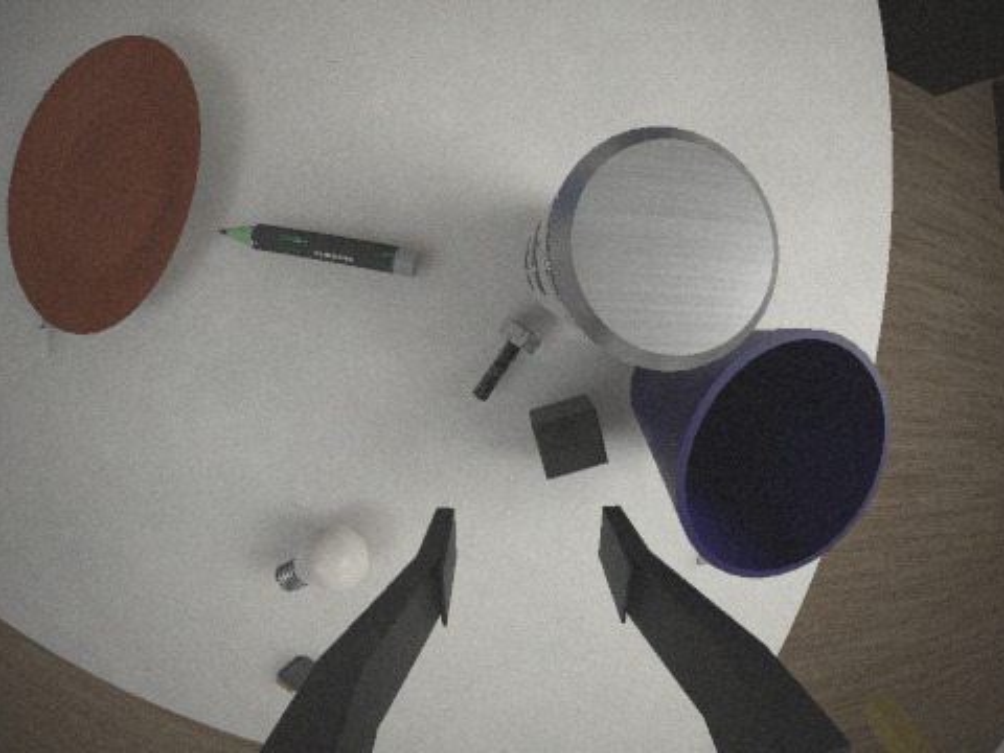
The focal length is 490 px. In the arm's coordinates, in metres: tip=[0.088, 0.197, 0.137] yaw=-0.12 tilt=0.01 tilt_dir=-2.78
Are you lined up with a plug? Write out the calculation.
Plug: at (295, 672)
Where the gripper would land: (520, 445)
Offset right in the image ≈ -0.145 m
Offset up in the image ≈ -0.162 m
Image right, in the arm's axes = (cos(yaw), sin(yaw)) = (cos(-0.12), sin(-0.12)) = (0.993, -0.120)
Image up, in the arm's axes = (-sin(yaw), cos(yaw)) = (0.120, 0.993)
Move = offset right * image right + offset up * image up = -0.145 * (0.993, -0.120) + (-0.162) * (0.120, 0.993) = (-0.163, -0.143) m
New position = tip + move = (0.088, 0.197) + (-0.163, -0.143) = (-0.075, 0.054) m
Length of the move = sqrt((-0.163)^2 + (-0.143)^2) = 0.217 m
Lined up (within 0.02 m)? 0.217 >= 0.02, so no
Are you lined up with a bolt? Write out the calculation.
Bolt: at (507, 354)
Where the gripper would land: (520, 445)
Offset right in the image ≈ -0.007 m
Offset up in the image ≈ 0.049 m
Image right, in the arm's axes = (cos(yaw), sin(yaw)) = (cos(-0.12), sin(-0.12)) = (0.993, -0.120)
Image up, in the arm's axes = (-sin(yaw), cos(yaw)) = (0.120, 0.993)
Move = offset right * image right + offset up * image up = -0.007 * (0.993, -0.120) + 0.049 * (0.120, 0.993) = (-0.001, 0.049) m
New position = tip + move = (0.088, 0.197) + (-0.001, 0.049) = (0.087, 0.246) m
Length of the move = sqrt((-0.001)^2 + 0.049^2) = 0.049 m
Lined up (within 0.02 m)? 0.049 >= 0.02, so no
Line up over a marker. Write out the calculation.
Marker: at (329, 247)
Where the gripper would land: (520, 445)
Offset right in the image ≈ -0.087 m
Offset up in the image ≈ 0.098 m
Image right, in the arm's axes = (cos(yaw), sin(yaw)) = (cos(-0.12), sin(-0.12)) = (0.993, -0.120)
Image up, in the arm's axes = (-sin(yaw), cos(yaw)) = (0.120, 0.993)
Move = offset right * image right + offset up * image up = -0.087 * (0.993, -0.120) + 0.098 * (0.120, 0.993) = (-0.075, 0.108) m
New position = tip + move = (0.088, 0.197) + (-0.075, 0.108) = (0.013, 0.305) m
Length of the move = sqrt((-0.075)^2 + 0.108^2) = 0.131 m
Lined up before the move (within 0.02 m)? 0.131 >= 0.02, so no
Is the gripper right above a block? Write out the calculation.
Block: at (567, 436)
Where the gripper would land: (520, 445)
Offset right in the image ≈ 0.019 m
Offset up in the image ≈ 0.014 m
Image right, in the arm's axes = (cos(yaw), sin(yaw)) = (cos(-0.12), sin(-0.12)) = (0.993, -0.120)
Image up, in the arm's axes = (-sin(yaw), cos(yaw)) = (0.120, 0.993)
Move = offset right * image right + offset up * image up = 0.019 * (0.993, -0.120) + 0.014 * (0.120, 0.993) = (0.021, 0.012) m
New position = tip + move = (0.088, 0.197) + (0.021, 0.012) = (0.109, 0.209) m
Length of the move = sqrt(0.021^2 + 0.012^2) = 0.024 m
Lined up (within 0.02 m)? 0.024 >= 0.02, so no
